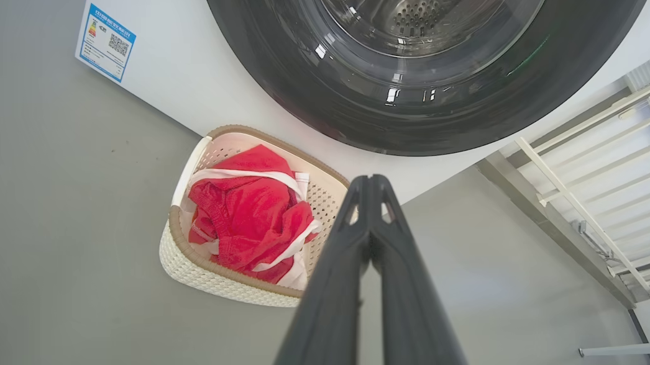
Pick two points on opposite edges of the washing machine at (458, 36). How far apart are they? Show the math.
True size ≈ 47.9 cm
Opposite edges: (224, 36), (624, 36)
Size in the image = 624 - 224 = 400 px
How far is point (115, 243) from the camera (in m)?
0.377
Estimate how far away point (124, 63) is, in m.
0.446
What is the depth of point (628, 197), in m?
1.669
